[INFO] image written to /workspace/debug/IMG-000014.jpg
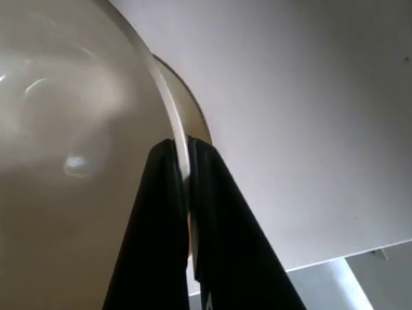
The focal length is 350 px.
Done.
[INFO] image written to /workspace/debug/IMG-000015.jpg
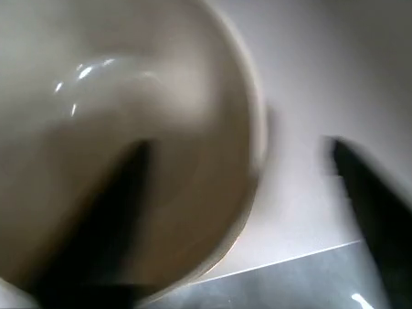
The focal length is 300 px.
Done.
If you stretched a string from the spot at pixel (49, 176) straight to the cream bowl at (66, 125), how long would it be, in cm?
3.1 centimeters
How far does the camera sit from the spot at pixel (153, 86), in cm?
17.3 centimeters
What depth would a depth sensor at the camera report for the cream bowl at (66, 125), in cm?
18.1 centimeters
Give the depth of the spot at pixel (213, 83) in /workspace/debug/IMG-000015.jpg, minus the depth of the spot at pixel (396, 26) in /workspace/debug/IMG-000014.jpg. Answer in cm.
-2.5 centimeters
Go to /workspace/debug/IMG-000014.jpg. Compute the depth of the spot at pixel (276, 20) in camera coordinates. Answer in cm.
17.8 centimeters
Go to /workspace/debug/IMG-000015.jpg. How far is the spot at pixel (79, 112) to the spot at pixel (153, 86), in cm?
4.8 centimeters
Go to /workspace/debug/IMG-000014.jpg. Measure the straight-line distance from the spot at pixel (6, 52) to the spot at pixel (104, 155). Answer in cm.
6.9 centimeters
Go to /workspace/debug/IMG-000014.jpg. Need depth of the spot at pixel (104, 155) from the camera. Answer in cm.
17.4 centimeters
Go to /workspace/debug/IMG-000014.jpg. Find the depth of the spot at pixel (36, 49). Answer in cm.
16.1 centimeters
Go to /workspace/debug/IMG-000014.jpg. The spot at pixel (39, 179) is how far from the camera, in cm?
17.4 centimeters
